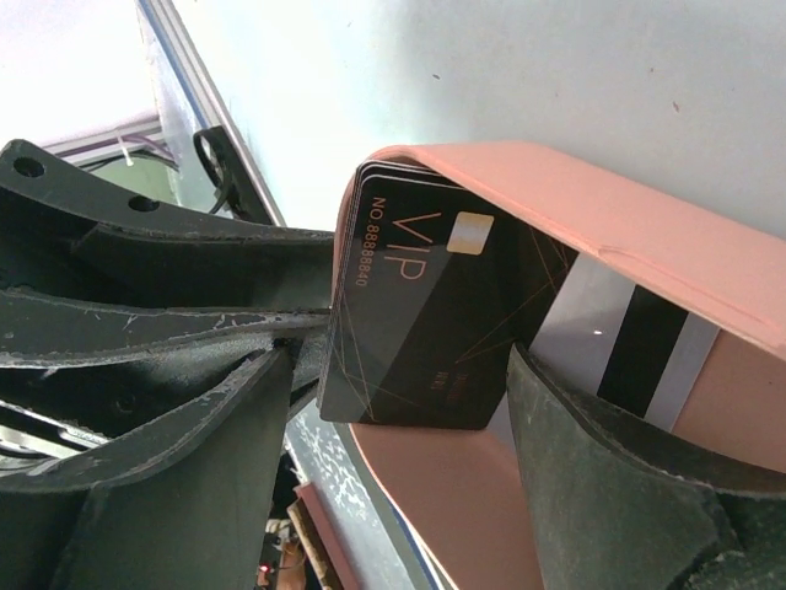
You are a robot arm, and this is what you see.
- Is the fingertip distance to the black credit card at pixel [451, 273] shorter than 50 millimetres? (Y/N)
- Y
